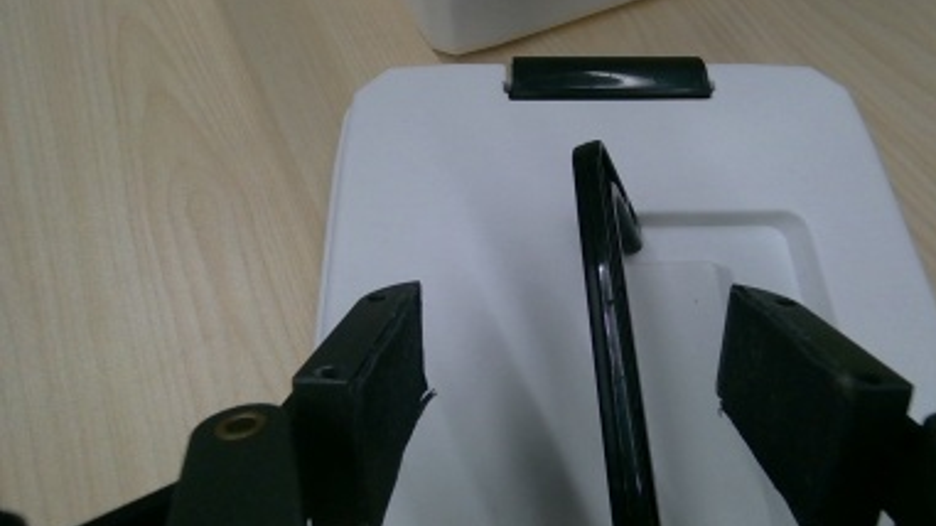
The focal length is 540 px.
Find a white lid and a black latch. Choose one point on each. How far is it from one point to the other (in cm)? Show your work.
White lid: pixel (468, 207), depth: about 16.0 cm
Black latch: pixel (608, 74), depth: about 17.7 cm
Difference across the image: about 6.5 cm
Depth difference = 17.7 - 16.0 = 1.7 cm
Straight-line distance = sqrt(difference across the image^2 + depth difference^2) = sqrt(6.5^2 + 1.7^2) = 6.7 cm
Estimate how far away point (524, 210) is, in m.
0.160
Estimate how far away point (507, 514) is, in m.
0.128
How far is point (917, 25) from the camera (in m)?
0.241
